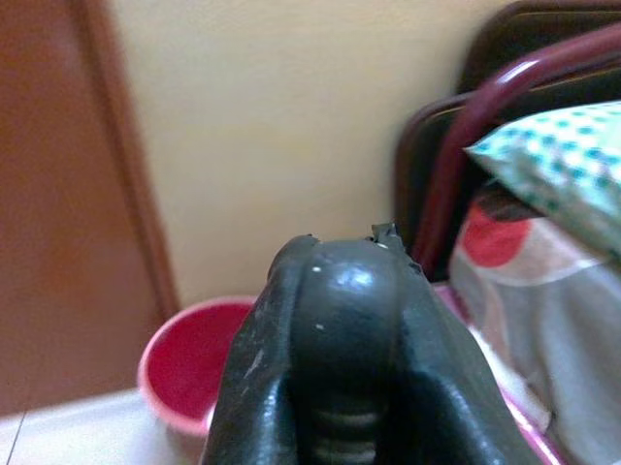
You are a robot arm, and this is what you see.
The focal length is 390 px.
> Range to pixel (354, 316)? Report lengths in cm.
5.8 centimeters
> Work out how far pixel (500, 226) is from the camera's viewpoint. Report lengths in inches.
21.4 inches
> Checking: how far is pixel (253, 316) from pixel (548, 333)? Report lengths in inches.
20.8 inches
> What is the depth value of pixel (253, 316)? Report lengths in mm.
70 millimeters
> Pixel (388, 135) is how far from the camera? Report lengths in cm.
66.9 centimeters
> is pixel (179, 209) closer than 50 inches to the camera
yep
